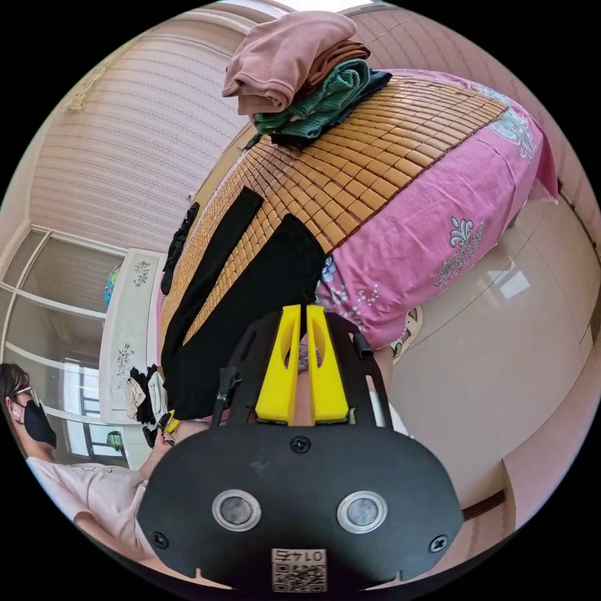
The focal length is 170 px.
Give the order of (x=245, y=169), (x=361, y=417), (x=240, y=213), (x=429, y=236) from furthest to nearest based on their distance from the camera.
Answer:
(x=245, y=169) > (x=240, y=213) > (x=429, y=236) > (x=361, y=417)

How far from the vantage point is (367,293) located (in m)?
0.19

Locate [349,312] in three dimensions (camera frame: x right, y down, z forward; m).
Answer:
(0.054, 0.008, 0.199)

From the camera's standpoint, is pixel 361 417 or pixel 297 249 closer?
pixel 361 417

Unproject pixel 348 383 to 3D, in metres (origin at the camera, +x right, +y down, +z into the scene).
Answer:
(0.019, 0.032, 0.067)

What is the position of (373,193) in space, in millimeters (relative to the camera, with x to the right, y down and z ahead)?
(88, -139, 180)

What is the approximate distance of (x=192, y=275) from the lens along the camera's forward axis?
638mm

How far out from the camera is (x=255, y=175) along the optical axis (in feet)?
1.41

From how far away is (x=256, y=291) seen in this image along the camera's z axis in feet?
0.95

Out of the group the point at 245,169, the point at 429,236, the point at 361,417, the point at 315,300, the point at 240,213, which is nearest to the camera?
the point at 361,417

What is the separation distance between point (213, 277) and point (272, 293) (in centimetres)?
25.8

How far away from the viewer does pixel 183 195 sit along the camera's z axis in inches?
48.94

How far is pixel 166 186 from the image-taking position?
42.82 inches

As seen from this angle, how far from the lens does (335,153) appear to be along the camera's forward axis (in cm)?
22.9

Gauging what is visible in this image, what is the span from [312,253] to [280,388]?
0.19 m

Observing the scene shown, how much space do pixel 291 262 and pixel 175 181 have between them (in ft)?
5.85

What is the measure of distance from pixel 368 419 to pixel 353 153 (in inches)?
12.73

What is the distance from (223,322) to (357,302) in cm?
27.9

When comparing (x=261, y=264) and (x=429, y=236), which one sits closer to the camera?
(x=429, y=236)

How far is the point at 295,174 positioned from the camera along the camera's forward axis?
291 millimetres

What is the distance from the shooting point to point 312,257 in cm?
22.2

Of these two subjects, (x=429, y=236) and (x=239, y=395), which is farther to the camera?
(x=429, y=236)

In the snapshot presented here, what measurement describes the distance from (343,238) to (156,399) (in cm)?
102.7
